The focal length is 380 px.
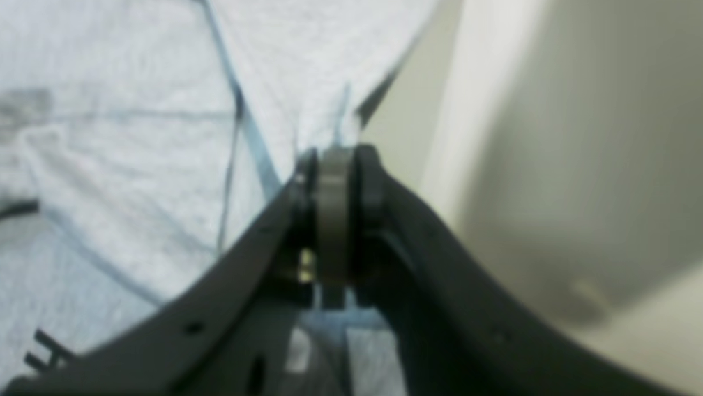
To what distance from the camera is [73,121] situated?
0.21 m

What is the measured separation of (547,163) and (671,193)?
0.05 meters

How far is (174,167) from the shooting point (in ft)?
0.63

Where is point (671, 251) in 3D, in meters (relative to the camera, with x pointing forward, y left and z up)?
(0.147, -0.123, -0.020)

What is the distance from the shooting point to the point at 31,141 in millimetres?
210

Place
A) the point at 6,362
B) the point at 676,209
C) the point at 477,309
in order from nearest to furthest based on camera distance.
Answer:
1. the point at 477,309
2. the point at 676,209
3. the point at 6,362

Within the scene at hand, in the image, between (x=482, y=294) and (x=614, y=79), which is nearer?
(x=482, y=294)

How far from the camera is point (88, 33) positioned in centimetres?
20.9

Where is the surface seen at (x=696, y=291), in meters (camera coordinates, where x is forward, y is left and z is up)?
(0.145, -0.130, -0.035)

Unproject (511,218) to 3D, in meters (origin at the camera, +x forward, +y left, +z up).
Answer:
(0.159, -0.066, -0.009)

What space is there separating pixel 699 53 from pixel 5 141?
13.35 inches

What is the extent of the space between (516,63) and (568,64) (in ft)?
0.07

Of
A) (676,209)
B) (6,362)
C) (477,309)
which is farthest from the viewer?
(6,362)

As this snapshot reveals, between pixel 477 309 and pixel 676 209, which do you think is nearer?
pixel 477 309

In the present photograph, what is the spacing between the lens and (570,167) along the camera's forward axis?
0.511 feet

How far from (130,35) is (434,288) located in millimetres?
217

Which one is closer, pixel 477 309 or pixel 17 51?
pixel 477 309

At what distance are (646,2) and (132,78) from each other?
0.789 ft

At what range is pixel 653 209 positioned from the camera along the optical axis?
14.9 centimetres

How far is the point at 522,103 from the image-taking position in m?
0.16

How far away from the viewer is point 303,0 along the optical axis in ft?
0.61

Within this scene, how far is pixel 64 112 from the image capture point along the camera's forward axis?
0.21 meters
